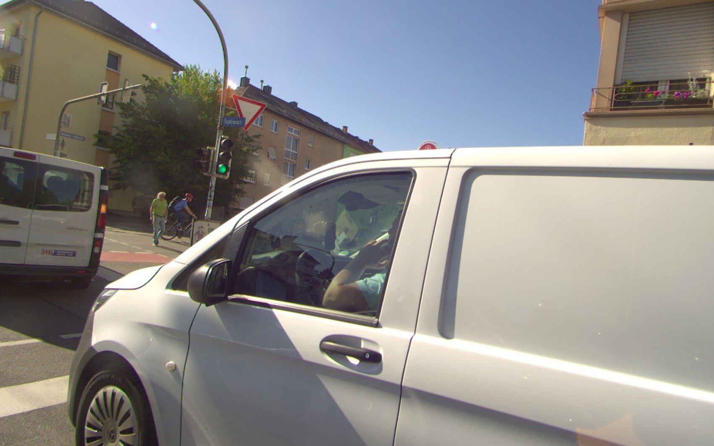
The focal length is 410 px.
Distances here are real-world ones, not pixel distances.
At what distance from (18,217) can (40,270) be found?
73cm

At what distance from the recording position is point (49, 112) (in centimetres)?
2732

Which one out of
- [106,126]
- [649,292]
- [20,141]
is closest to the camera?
[649,292]

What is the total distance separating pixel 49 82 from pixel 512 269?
3387 centimetres

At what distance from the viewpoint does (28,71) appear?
26260 mm

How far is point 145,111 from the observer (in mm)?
26782

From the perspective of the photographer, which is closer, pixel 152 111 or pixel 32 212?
pixel 32 212

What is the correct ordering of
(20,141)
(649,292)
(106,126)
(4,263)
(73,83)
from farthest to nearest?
(106,126) > (73,83) > (20,141) > (4,263) > (649,292)

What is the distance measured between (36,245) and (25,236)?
168mm

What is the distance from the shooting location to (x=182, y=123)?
26.6 metres

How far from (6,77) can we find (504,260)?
120 feet

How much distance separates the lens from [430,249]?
4.74ft

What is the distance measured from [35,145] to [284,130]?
22805 mm

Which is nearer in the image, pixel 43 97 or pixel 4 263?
pixel 4 263

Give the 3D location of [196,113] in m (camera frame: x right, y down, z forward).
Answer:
(-10.75, -7.07, 28.28)

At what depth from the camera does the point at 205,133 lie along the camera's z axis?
86.7ft

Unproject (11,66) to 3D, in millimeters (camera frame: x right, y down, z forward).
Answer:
(-21043, -9167, 25943)

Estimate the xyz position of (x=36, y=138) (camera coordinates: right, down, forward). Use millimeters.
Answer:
(-20251, -5097, 26792)

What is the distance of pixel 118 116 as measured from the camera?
3081 centimetres

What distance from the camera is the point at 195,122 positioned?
1160 inches

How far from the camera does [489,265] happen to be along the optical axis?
1537 mm

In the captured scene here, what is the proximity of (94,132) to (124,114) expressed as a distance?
4.13 m

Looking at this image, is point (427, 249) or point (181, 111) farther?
point (181, 111)
